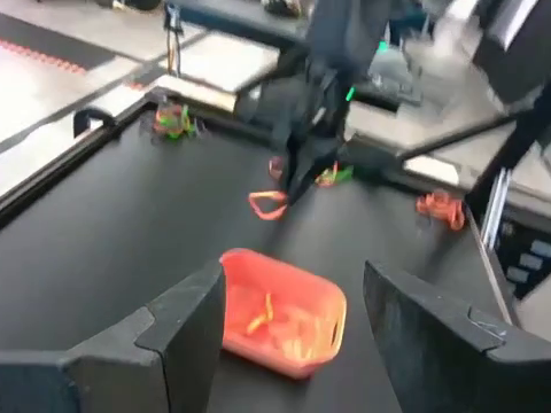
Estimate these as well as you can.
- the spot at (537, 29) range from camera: 3.9 meters.
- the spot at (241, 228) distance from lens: 0.6 meters.
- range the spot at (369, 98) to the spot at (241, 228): 0.7 meters.
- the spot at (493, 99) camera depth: 4.4 meters.
